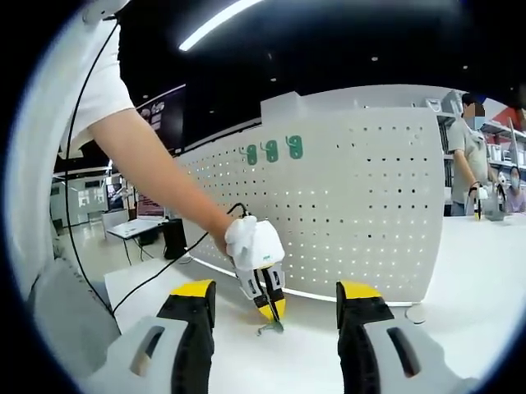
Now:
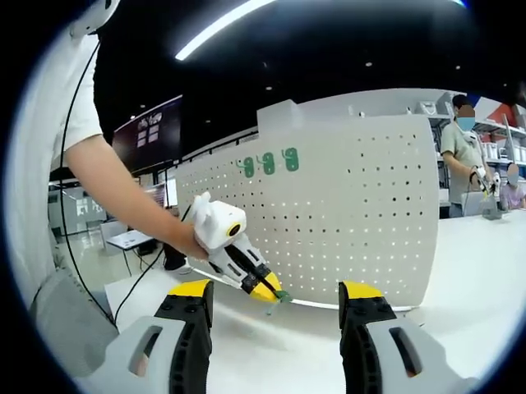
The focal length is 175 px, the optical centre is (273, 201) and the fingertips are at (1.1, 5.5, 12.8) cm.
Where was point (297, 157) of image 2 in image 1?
[301, 145]
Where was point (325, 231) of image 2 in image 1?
[329, 221]
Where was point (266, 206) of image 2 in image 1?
[269, 194]
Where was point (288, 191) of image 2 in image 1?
[292, 179]
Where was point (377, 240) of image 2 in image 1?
[381, 233]
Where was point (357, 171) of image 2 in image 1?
[362, 161]
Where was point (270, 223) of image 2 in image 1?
[273, 212]
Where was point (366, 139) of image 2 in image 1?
[372, 128]
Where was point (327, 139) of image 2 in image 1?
[332, 127]
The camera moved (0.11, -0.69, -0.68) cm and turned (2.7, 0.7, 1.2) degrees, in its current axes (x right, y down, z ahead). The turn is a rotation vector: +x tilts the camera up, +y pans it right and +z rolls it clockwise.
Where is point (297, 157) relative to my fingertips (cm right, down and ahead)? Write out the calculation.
Same point in image 1: (301, 145)
Lens distortion: small
Corrected for the turn = (301, 145) rotated by (-2.7, -0.7, -1.2) degrees = (297, 154)
Disparity in y = 154 - 157 = -3 px, too small to triangulate
Depth ≈ 31.7 cm
Right of the camera ≈ 4.5 cm
Down from the camera ≈ -8.4 cm
From the fingertips = (right, down, depth) - fingertips = (4.5, -8.4, 31.7) - (1.1, 5.5, 12.8) = (3.4, -13.9, 18.9) cm
Is that point where the fingertips would close? no
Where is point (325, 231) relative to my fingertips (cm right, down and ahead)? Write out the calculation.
Same point in image 1: (329, 221)
Lens distortion: small
Corrected for the turn = (329, 221) rotated by (-2.7, -0.7, -1.2) degrees = (327, 228)
Disparity in y = 228 - 231 = -3 px, too small to triangulate
Depth ≈ 30.6 cm
Right of the camera ≈ 9.7 cm
Down from the camera ≈ 5.5 cm
From the fingertips = (right, down, depth) - fingertips = (9.7, 5.5, 30.6) - (1.1, 5.5, 12.8) = (8.6, 0.0, 17.8) cm
Is that point where the fingertips would close? no
